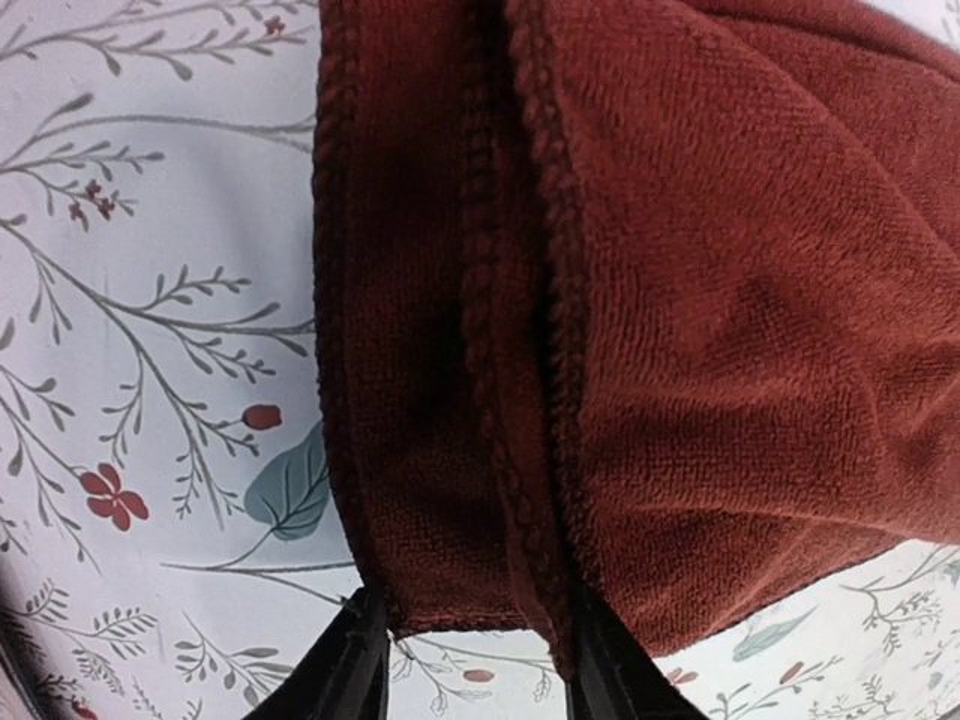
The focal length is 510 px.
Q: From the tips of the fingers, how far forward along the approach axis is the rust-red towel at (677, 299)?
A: 2.3 centimetres
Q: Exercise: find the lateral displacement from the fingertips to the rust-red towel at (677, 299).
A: 3.7 centimetres to the right
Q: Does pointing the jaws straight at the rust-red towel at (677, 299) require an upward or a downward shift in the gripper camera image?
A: Up
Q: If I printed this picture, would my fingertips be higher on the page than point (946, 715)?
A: Yes
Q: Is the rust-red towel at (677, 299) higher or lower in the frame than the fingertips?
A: Higher
